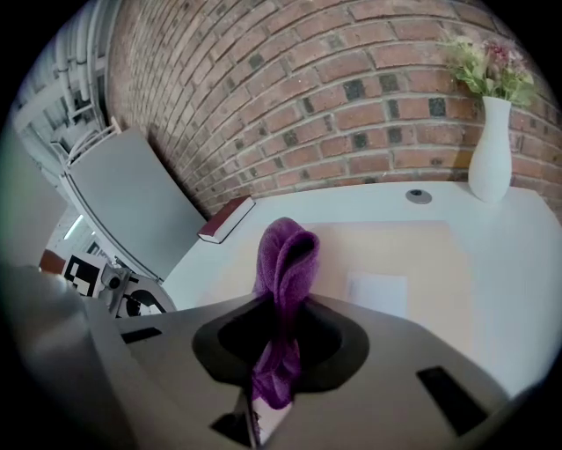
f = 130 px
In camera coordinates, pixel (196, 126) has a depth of 430 mm.
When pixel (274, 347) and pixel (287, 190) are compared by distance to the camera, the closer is pixel (274, 347).
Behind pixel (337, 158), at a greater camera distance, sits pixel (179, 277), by 72 mm.
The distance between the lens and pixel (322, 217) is 306 mm.
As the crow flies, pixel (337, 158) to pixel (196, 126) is 571 mm.
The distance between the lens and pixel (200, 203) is 925 mm.
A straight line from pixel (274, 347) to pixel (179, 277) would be 487 mm long.
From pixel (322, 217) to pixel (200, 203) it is 962 mm.
